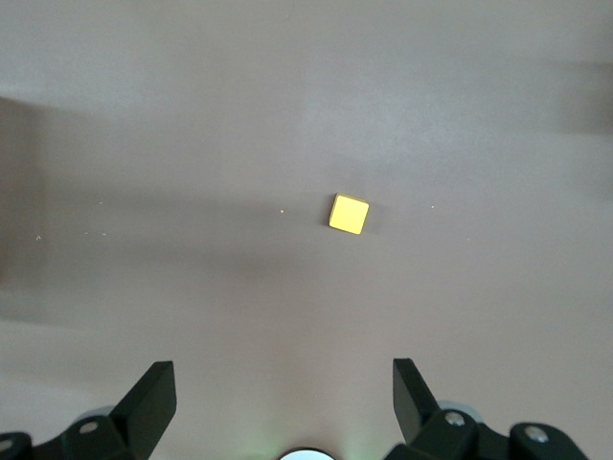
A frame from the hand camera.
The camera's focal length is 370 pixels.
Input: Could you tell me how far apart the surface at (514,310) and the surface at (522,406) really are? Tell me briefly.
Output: About 189 mm, straight-line.
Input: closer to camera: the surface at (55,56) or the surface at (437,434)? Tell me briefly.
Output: Pretty sure it's the surface at (437,434).
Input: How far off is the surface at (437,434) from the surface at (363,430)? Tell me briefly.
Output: Around 680 mm.
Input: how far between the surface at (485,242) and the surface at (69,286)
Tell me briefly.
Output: 737 mm
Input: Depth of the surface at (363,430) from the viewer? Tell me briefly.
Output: Its depth is about 694 mm.
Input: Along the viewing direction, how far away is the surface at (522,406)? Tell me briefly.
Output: Close to 663 mm.
